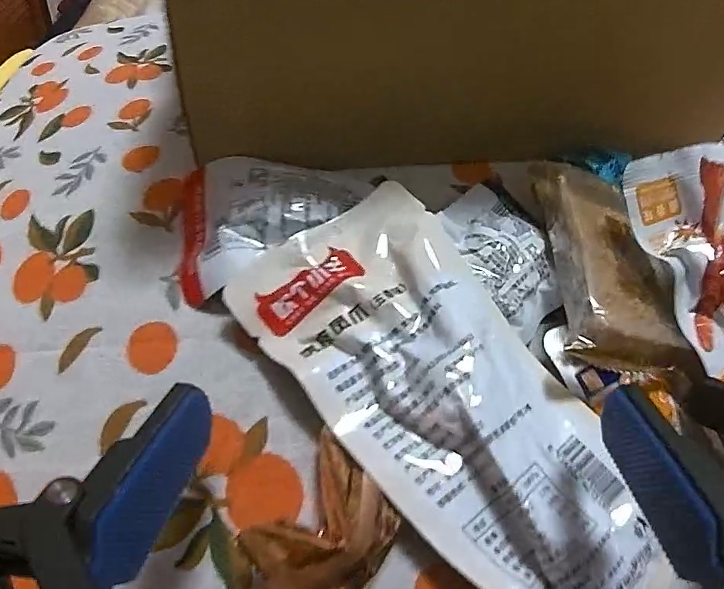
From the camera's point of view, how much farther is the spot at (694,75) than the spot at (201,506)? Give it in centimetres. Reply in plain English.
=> It's 4.8 cm farther away.
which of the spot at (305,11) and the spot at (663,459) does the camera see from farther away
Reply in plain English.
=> The spot at (305,11) is more distant.
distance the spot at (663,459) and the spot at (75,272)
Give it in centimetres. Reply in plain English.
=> Roughly 21.2 cm.
